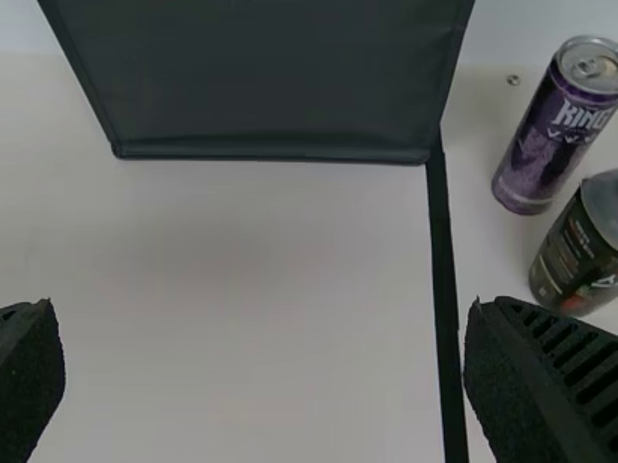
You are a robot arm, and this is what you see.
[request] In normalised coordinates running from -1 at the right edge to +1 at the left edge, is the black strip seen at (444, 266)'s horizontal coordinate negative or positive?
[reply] negative
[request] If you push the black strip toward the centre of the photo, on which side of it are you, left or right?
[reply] right
